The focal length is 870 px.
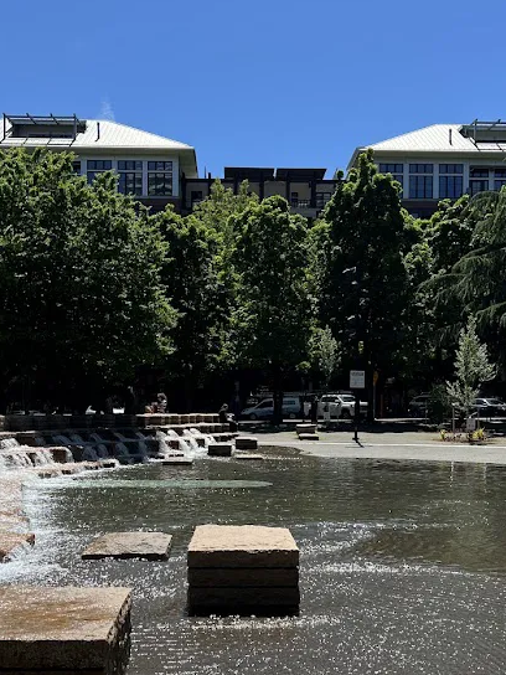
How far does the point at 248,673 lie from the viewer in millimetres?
5058

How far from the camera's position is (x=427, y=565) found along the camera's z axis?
851 cm

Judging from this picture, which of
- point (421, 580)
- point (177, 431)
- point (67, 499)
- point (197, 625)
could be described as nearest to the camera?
point (197, 625)

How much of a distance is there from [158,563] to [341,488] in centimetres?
824

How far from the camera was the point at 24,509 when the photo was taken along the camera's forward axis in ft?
40.6

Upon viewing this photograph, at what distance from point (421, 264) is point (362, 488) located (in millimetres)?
38152

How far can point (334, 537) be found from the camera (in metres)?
10.1

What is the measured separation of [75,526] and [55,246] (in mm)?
18401

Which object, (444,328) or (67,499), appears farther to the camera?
(444,328)

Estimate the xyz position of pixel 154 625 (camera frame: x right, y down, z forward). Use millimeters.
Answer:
(-717, 2089, 6156)

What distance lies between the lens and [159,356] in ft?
109

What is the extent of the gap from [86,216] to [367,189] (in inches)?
965

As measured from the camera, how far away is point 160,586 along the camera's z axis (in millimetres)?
7402

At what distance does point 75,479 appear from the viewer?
17860 millimetres

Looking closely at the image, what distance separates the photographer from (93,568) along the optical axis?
26.2ft

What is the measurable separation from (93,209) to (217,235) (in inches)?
776

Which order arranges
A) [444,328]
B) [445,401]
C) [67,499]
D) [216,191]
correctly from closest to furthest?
[67,499] → [445,401] → [444,328] → [216,191]

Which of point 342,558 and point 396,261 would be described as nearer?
point 342,558

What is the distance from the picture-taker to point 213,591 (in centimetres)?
656

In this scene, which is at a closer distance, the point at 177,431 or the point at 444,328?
the point at 177,431

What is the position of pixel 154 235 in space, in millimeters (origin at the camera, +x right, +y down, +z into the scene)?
(-3644, -3737, 32846)

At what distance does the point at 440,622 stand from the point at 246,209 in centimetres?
4764

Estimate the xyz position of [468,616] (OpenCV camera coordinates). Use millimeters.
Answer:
(1650, 2126, 6501)
